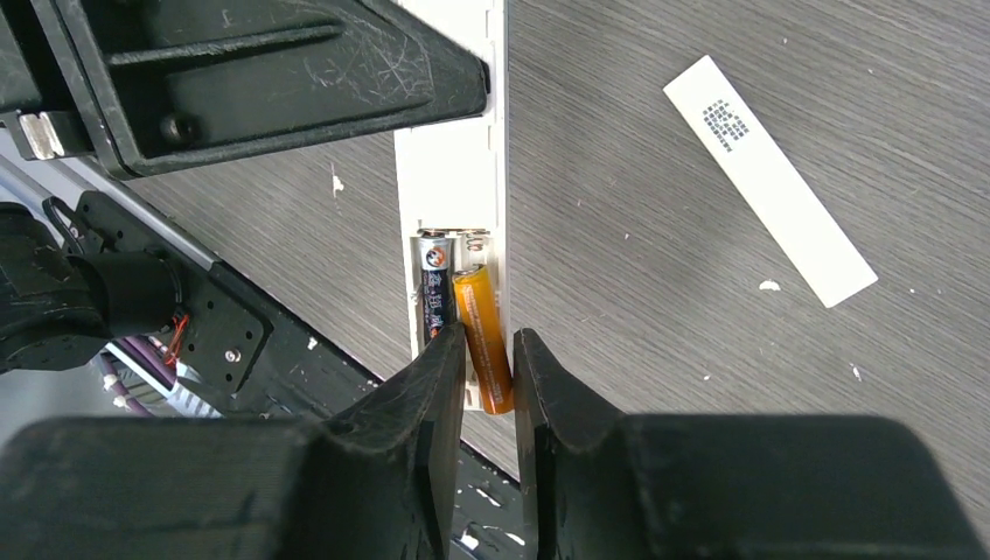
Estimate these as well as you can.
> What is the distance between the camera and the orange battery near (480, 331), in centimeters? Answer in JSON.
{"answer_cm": 14.0}
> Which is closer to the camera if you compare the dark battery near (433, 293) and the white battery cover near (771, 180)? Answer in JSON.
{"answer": "dark battery"}
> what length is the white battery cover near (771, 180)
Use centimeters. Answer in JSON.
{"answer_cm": 15.1}
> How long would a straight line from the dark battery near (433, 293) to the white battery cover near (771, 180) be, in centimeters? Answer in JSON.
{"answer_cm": 22.1}
